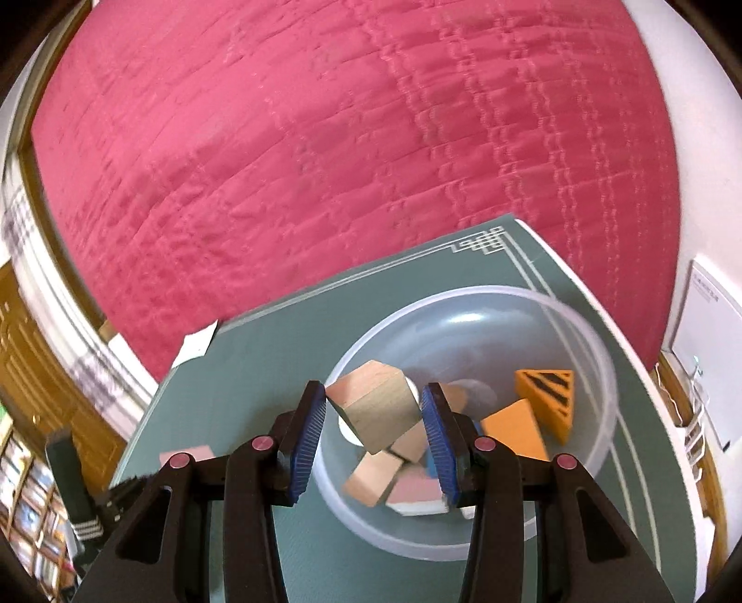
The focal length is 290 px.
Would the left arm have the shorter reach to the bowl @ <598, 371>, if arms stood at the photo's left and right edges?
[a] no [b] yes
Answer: [a] no
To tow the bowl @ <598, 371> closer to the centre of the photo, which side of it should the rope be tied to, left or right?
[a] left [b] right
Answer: [a] left
